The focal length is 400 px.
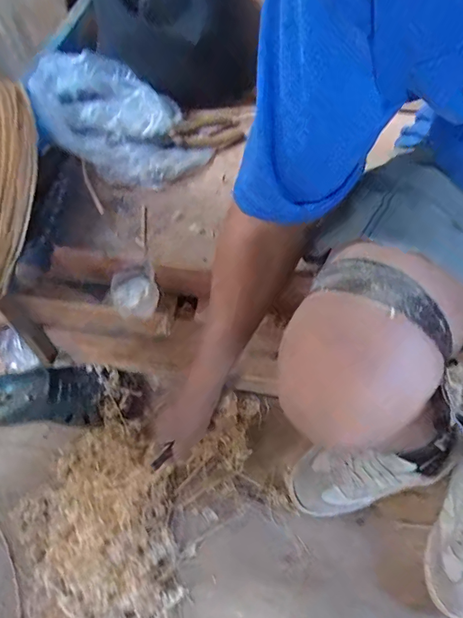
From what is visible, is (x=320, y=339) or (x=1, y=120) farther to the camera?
(x=1, y=120)

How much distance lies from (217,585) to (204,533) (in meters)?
0.064

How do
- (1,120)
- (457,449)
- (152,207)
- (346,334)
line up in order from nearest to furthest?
(346,334) < (1,120) < (152,207) < (457,449)

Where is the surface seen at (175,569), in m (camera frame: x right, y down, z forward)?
(-0.074, 0.346, 0.530)

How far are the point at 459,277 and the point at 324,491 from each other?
38.2 centimetres

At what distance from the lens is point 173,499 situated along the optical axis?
1.896 feet

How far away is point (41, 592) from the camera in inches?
20.03

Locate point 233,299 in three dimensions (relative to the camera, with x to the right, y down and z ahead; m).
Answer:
(0.002, -0.010, 0.393)

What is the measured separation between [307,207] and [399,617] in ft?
1.790

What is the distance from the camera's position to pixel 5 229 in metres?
0.400

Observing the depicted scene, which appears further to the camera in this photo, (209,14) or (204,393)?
(209,14)

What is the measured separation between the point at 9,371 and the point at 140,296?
0.353m

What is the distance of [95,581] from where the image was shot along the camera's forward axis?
0.473m

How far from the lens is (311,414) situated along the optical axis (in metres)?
0.277

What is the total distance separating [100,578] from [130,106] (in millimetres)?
592

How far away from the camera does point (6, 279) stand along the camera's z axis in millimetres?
431

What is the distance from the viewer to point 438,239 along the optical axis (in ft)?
1.013

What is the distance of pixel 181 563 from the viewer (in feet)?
1.751

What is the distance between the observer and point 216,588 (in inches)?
20.75

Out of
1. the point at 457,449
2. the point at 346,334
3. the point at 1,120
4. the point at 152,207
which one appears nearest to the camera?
the point at 346,334

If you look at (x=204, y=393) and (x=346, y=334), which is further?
(x=204, y=393)

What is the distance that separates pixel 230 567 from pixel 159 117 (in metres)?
0.613

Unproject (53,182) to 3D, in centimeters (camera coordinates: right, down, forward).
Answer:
(-21.2, -15.0, 47.4)
